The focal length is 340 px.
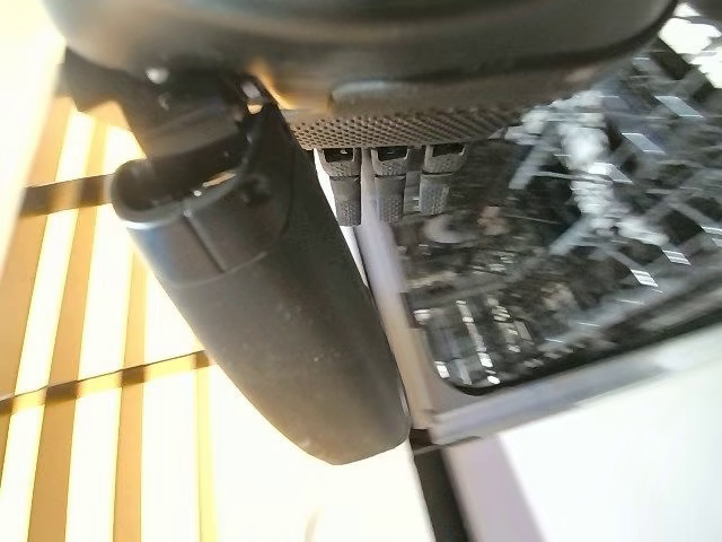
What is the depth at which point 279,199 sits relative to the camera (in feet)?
0.17

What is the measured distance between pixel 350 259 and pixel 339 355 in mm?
20

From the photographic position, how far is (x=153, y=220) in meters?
0.05

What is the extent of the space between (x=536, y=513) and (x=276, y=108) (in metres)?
0.27

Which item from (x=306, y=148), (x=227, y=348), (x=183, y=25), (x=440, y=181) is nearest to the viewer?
(x=183, y=25)

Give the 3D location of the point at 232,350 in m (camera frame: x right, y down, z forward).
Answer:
(-0.024, 0.013, 0.064)

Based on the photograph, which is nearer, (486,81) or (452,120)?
(486,81)

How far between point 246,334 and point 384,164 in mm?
94

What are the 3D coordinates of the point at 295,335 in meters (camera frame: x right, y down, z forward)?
(-0.012, 0.010, 0.063)

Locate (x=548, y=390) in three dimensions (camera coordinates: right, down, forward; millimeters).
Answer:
(151, 86, 277)

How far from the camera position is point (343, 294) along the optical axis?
0.07m

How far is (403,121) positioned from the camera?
0.07m

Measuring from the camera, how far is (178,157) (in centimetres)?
5.0

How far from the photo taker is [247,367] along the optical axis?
0.07m

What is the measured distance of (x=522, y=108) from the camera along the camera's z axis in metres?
0.06

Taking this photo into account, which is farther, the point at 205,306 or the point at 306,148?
the point at 306,148

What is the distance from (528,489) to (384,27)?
269 mm

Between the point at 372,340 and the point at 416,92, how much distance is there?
0.05 metres

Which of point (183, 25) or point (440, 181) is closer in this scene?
point (183, 25)

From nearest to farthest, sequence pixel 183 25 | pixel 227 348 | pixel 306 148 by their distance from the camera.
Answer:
pixel 183 25 < pixel 227 348 < pixel 306 148

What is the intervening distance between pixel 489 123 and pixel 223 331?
0.214 ft

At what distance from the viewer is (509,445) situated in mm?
240

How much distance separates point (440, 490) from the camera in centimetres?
21.9
